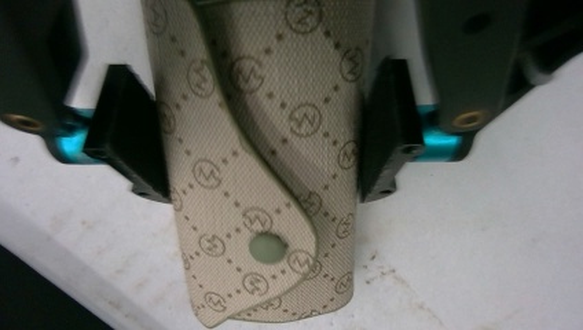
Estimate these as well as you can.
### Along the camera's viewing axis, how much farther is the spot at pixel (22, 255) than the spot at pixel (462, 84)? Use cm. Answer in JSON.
{"value_cm": 8.1}

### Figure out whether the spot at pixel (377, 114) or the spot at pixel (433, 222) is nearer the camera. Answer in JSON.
{"value": "spot at pixel (377, 114)"}

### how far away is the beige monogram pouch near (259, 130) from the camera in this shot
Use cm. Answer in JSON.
{"value_cm": 7.5}

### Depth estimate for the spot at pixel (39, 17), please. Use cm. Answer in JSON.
{"value_cm": 5.1}

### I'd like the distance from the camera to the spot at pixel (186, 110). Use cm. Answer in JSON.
{"value_cm": 7.6}

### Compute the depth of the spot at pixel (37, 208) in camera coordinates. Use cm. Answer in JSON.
{"value_cm": 12.5}

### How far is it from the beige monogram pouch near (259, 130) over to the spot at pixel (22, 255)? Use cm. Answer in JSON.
{"value_cm": 13.9}

